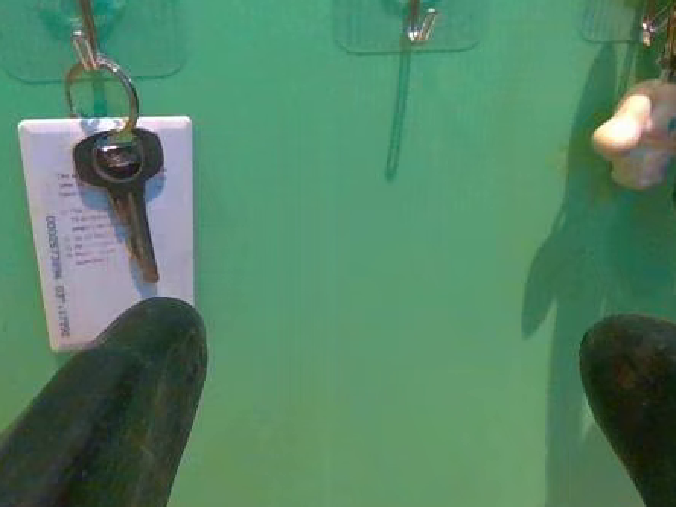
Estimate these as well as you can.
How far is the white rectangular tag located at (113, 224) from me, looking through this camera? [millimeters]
Around 213 millimeters
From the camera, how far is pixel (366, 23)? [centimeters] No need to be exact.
Around 21 centimeters
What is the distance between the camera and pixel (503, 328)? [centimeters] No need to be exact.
Around 29 centimeters
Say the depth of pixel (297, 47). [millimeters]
Around 208 millimeters
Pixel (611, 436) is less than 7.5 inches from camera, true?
Yes
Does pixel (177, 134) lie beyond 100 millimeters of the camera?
Yes
